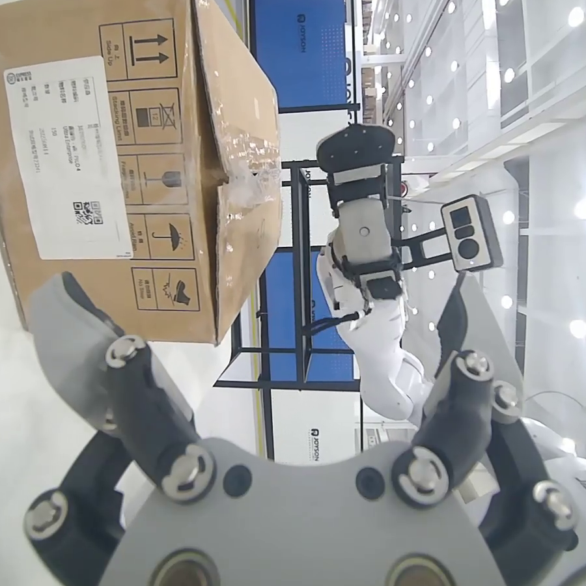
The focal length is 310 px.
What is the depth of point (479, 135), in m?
4.629
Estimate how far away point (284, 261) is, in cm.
315.0
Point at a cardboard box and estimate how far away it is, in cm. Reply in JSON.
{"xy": [102, 174], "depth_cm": 19.8}
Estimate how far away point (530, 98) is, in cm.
397.7
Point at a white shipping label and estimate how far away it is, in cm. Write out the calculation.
Location: (66, 163)
Edges: (52, 61), (82, 258)
Size in the image = sqrt((82 - 52)**2 + (258 - 61)**2) = 199 px
Actual size ~ 12.7 cm
Depth = focal length * actual size / size in the image = 310 * 12.7 / 199 = 19.8 cm
